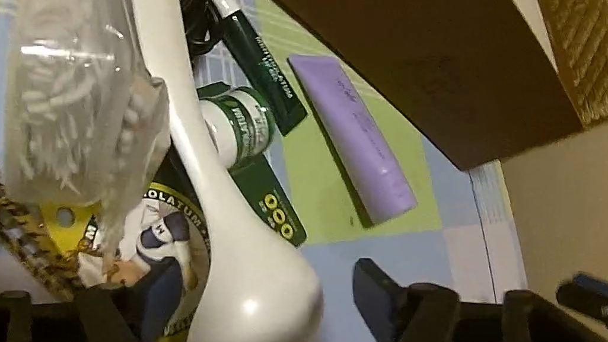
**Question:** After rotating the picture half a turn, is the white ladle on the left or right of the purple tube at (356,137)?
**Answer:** Right.

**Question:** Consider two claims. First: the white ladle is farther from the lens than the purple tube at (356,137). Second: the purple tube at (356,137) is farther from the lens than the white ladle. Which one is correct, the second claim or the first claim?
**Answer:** The second claim.

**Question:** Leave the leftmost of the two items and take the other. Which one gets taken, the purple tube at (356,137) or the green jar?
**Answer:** The purple tube.

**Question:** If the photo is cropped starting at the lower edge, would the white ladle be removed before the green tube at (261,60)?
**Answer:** Yes.

